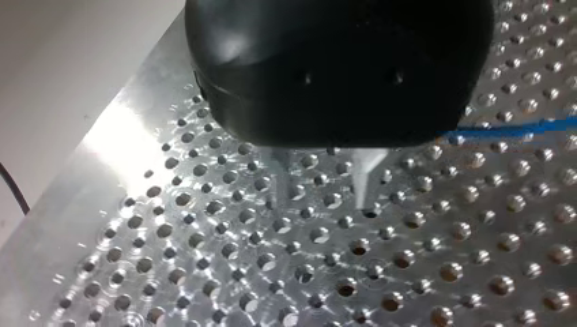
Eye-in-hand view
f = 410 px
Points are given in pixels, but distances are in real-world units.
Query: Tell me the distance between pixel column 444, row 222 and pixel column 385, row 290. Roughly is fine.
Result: About 4 centimetres apart.
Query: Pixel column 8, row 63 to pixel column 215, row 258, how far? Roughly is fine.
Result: Roughly 177 centimetres in a straight line.
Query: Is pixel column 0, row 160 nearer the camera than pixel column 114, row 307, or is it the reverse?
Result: Pixel column 114, row 307 is in front.
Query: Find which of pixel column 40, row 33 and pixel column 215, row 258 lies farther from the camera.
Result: Pixel column 40, row 33 lies farther out.
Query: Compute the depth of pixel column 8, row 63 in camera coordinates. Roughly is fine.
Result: It's about 156 centimetres away.
